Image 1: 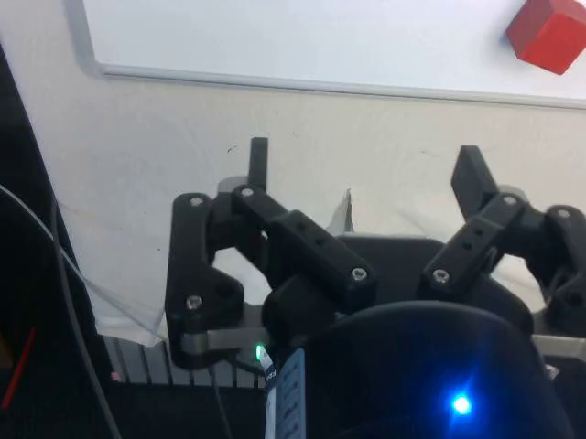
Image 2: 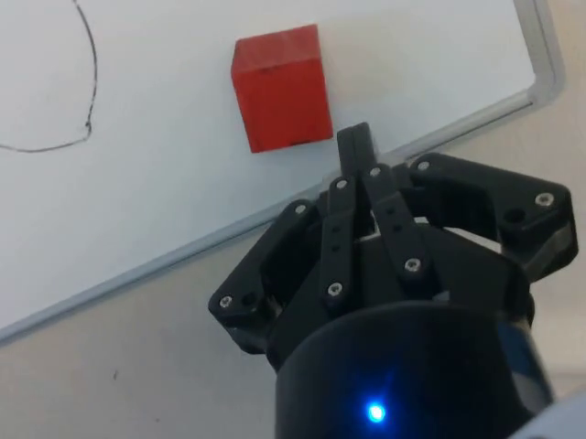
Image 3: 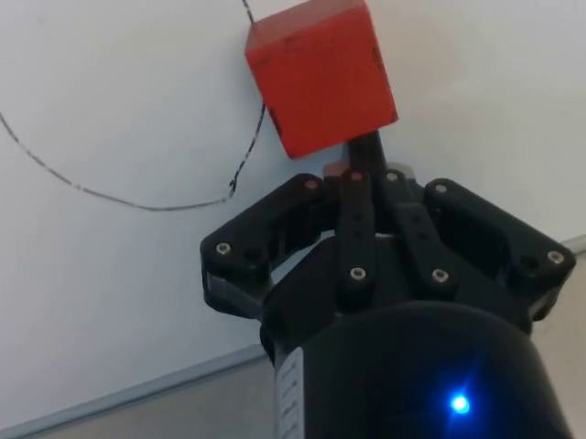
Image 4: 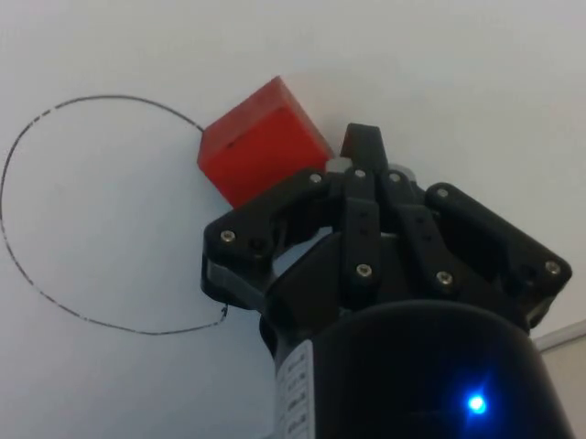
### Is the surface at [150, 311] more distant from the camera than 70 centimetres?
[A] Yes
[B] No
B

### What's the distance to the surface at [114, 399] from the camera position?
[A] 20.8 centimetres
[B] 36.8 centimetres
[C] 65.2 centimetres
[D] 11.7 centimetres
B

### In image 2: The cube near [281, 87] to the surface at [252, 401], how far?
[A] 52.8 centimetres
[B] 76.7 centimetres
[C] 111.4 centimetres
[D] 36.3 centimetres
D

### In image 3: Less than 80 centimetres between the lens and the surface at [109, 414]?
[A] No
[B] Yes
B

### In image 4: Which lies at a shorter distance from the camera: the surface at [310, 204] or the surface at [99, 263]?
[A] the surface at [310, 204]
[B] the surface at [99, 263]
A

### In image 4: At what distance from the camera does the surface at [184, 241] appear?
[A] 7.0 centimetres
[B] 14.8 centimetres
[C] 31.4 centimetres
C

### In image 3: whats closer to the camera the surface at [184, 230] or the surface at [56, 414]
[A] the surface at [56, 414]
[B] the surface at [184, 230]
B

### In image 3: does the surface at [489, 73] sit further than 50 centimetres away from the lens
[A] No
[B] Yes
A

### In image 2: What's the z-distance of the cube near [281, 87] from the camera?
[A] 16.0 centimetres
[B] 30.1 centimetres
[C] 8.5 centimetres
B

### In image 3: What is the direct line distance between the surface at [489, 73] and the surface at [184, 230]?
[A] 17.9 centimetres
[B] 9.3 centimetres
A

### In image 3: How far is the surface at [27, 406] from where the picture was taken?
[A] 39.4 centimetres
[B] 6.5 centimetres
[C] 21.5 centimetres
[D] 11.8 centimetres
A

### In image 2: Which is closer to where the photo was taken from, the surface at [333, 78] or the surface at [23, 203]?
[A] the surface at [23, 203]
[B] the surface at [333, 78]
B

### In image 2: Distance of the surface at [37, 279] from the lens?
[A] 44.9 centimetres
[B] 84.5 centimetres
A

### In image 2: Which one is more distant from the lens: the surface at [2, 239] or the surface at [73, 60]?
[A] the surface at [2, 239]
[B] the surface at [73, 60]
A

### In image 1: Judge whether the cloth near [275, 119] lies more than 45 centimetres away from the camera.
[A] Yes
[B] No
A

